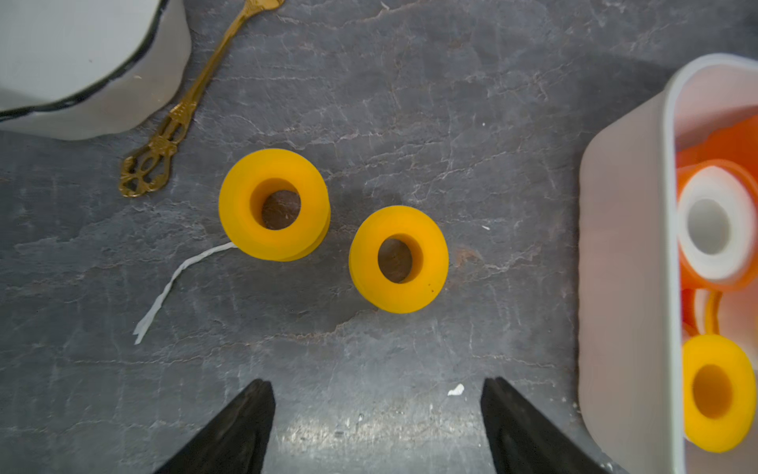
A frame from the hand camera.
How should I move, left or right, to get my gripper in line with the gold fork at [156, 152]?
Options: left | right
left
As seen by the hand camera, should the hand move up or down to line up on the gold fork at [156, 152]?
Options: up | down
up
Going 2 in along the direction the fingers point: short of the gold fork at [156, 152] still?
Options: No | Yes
Yes
